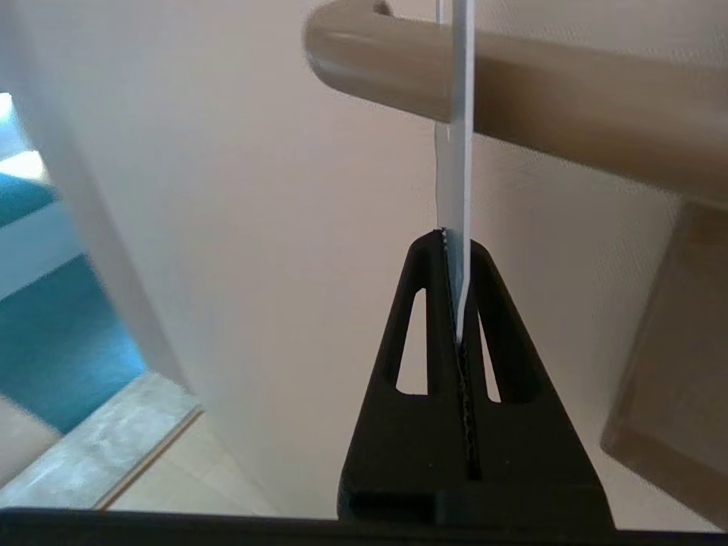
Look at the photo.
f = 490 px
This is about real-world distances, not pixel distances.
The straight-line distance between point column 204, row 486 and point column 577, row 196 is 1.16 m.
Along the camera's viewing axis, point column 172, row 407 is 1.28 m out.
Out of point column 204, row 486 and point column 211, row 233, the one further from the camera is point column 204, row 486.
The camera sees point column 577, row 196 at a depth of 0.16 m.
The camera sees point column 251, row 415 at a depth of 0.77 m.
